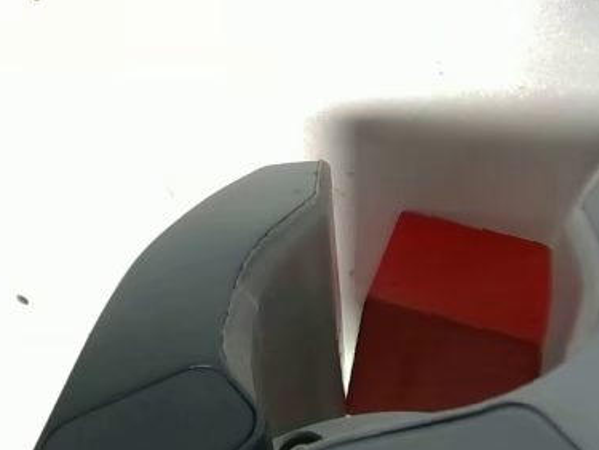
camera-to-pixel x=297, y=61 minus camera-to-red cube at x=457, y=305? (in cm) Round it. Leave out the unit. 3
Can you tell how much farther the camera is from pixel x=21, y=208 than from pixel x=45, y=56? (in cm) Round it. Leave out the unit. 4
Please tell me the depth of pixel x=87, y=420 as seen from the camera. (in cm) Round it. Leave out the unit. 7
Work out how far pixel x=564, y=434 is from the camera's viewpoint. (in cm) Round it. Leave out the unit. 6
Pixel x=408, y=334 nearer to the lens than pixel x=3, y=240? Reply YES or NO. YES.
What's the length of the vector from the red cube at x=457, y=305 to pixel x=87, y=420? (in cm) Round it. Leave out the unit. 8
